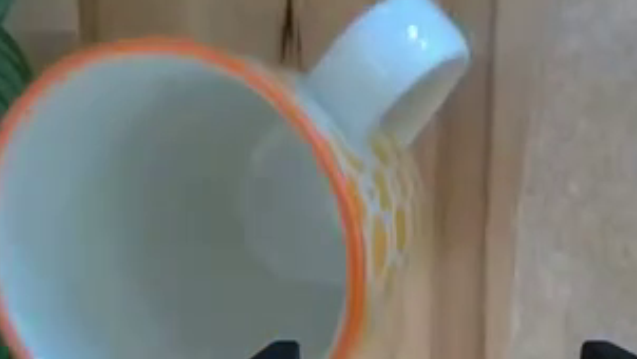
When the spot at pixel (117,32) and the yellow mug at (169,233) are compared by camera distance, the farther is the spot at pixel (117,32).
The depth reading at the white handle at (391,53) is 14cm.
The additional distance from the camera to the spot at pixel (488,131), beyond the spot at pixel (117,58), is 8cm.
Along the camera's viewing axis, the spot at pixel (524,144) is 21cm out.
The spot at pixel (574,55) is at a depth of 20cm.
